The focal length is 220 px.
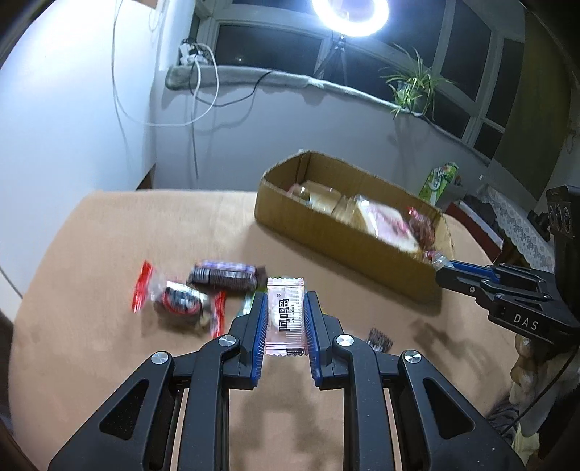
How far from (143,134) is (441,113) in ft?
6.713

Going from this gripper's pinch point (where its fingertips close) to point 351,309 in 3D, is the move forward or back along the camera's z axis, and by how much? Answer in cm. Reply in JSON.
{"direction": "forward", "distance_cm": 8.9}

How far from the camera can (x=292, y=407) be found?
13.7 cm

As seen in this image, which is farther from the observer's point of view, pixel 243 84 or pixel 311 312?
pixel 243 84

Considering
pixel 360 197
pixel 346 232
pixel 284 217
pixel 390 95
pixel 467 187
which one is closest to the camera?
pixel 346 232

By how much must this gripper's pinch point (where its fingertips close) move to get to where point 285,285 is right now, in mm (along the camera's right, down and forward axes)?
(0, -12, -16)

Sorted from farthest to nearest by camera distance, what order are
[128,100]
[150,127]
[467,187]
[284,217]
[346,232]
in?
[467,187] > [150,127] > [128,100] > [284,217] > [346,232]

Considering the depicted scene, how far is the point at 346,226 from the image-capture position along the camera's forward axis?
0.220 m

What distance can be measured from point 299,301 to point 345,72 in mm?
774

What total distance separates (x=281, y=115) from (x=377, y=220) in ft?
1.695

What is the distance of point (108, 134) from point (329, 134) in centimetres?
63.9

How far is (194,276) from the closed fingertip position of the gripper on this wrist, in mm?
100

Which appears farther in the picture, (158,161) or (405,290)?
(158,161)

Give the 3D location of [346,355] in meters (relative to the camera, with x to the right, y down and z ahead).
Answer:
(0.022, 0.042, 0.073)

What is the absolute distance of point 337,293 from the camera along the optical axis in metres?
0.232

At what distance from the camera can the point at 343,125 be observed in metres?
0.656

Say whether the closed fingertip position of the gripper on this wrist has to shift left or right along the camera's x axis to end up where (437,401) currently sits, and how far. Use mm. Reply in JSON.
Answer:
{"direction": "right", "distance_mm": 50}

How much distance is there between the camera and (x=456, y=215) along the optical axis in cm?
71.0

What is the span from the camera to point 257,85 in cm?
53.5

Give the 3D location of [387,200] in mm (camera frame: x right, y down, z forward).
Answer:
(172, -68, 347)

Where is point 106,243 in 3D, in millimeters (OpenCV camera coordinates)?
(-221, 4, 208)

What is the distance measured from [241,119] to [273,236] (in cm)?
50.3

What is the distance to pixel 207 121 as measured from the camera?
58.4cm

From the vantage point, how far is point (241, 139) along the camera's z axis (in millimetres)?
646

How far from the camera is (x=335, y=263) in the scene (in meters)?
0.264

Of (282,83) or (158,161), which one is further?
(158,161)

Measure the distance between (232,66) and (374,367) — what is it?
2.331ft
